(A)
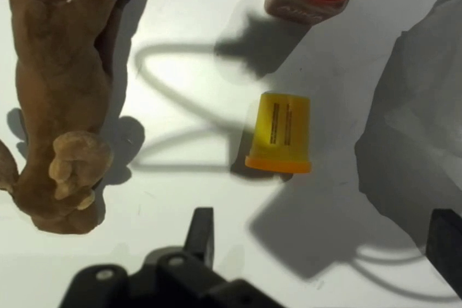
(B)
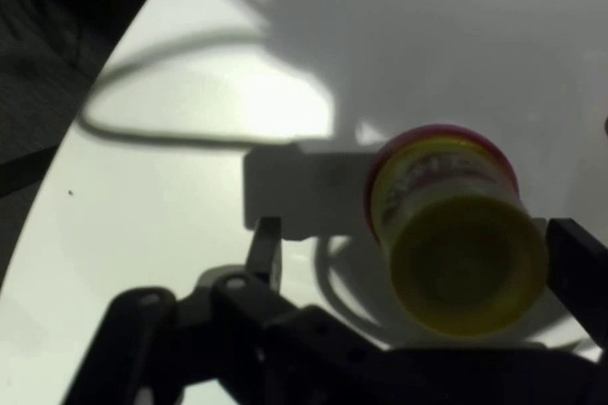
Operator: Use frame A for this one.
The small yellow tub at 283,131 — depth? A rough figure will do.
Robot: 30 cm
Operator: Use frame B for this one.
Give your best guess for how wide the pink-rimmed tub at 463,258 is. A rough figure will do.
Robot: 4 cm
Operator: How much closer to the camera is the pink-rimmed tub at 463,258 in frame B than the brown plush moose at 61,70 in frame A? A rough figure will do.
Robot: 11 cm
